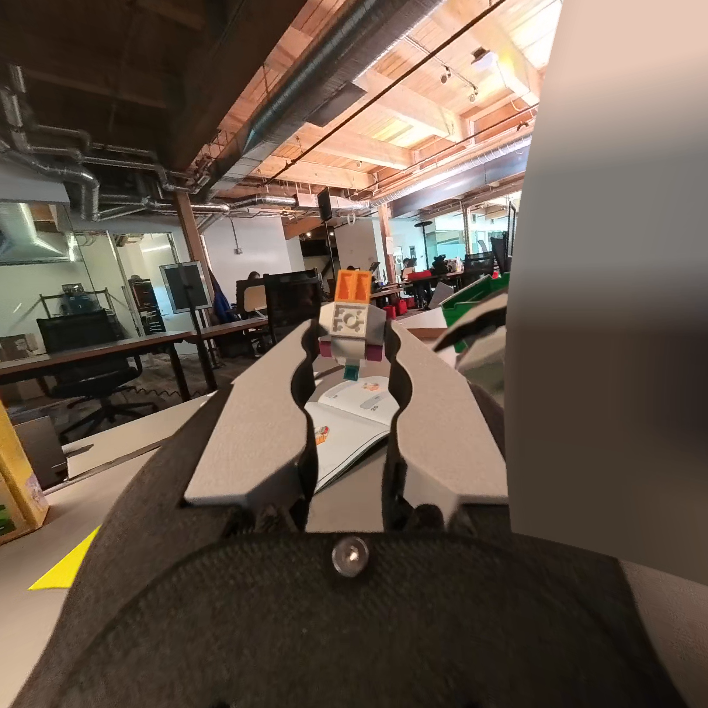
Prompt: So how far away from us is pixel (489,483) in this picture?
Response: Approx. 66 mm

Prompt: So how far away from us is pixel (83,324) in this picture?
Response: Approx. 2512 mm

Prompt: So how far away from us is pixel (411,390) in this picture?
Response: Approx. 93 mm

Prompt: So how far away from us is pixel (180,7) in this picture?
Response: Approx. 2362 mm

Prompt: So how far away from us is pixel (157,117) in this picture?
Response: Approx. 3860 mm

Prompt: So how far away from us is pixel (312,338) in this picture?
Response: Approx. 121 mm

